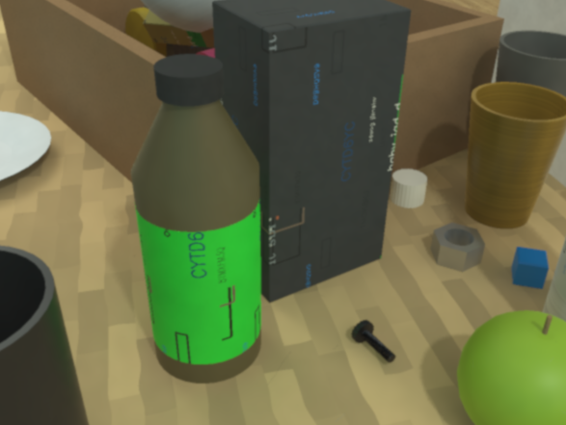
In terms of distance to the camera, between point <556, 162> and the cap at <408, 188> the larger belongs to point <556, 162>.
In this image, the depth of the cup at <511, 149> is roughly forty-three centimetres.
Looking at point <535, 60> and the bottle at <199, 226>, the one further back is point <535, 60>.
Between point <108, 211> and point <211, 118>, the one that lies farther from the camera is point <108, 211>.
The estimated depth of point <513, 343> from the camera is twenty-nine centimetres.
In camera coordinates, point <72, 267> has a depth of forty-three centimetres.
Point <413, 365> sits thirty-six centimetres from the camera.
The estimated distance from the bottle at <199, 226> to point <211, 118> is five centimetres.
